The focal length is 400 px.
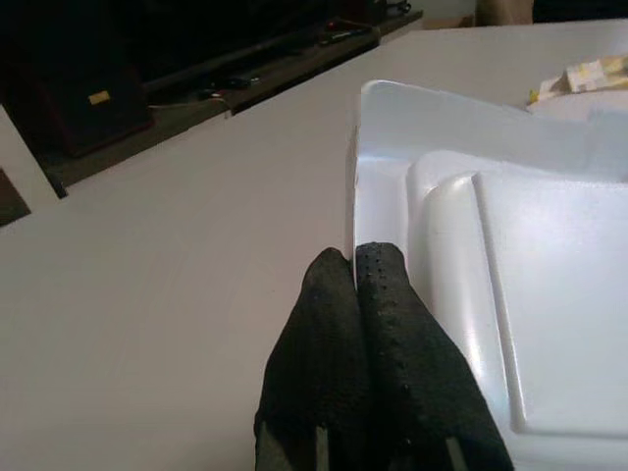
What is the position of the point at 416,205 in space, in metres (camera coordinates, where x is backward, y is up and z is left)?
(-0.123, 0.010, -0.030)

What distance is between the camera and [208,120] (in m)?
1.10

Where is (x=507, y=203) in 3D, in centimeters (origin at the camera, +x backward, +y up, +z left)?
(-11.7, 1.0, -5.6)

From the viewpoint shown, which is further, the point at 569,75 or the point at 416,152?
the point at 569,75

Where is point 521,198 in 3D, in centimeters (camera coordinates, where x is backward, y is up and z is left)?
(-11.9, 1.1, -6.0)

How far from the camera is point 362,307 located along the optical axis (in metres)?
0.07

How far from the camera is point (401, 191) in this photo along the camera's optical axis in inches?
5.15

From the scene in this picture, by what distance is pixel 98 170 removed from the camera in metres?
0.90

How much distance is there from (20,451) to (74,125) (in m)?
0.83

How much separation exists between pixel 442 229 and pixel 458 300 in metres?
0.02

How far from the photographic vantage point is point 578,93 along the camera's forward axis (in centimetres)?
39.0

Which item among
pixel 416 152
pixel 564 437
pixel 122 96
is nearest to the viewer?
pixel 564 437

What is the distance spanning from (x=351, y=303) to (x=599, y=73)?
1.721 ft

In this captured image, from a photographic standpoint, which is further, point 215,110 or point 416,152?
point 215,110

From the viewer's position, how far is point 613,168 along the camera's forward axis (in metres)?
0.15

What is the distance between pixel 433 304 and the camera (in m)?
0.10

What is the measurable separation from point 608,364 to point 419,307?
0.06 m

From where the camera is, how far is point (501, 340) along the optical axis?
9.3 centimetres

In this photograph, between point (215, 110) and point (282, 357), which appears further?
point (215, 110)

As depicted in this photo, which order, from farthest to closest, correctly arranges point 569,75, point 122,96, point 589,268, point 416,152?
point 122,96 → point 569,75 → point 416,152 → point 589,268

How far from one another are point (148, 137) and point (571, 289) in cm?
102.6

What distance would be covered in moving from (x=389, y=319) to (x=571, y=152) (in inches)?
4.98

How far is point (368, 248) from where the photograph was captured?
9.2cm
